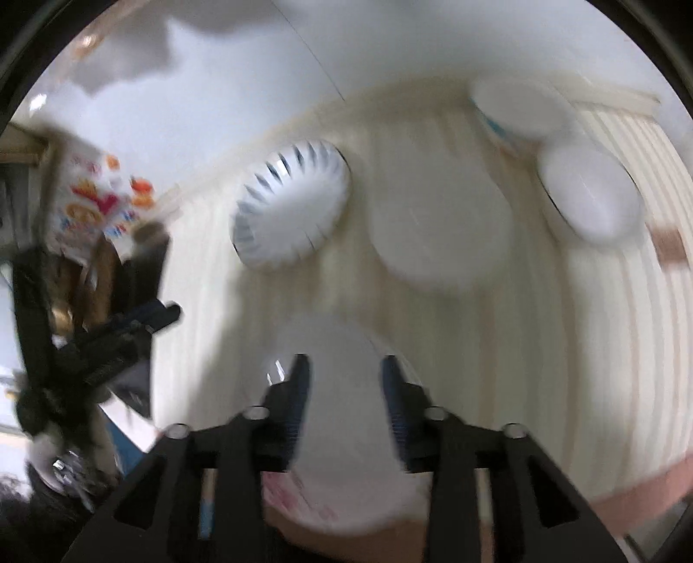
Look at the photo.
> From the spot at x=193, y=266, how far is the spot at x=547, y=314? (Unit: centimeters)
52.2 centimeters.
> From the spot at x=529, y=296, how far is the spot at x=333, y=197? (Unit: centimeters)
25.2 centimeters.
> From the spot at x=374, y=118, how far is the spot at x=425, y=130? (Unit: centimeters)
7.2 centimeters.
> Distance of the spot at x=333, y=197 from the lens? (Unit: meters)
0.324 meters.
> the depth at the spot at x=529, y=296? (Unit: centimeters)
20.7 centimeters.
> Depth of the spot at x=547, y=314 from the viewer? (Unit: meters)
0.195 meters.
